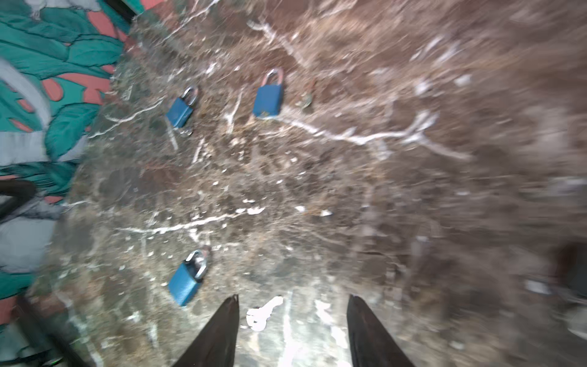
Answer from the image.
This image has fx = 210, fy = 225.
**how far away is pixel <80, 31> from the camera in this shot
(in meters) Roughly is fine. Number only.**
0.54

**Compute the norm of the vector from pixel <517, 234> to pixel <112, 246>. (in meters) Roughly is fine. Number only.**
0.52

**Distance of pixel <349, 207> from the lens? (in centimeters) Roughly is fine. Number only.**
20

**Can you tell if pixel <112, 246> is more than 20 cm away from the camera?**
yes

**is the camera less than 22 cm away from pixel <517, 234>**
yes

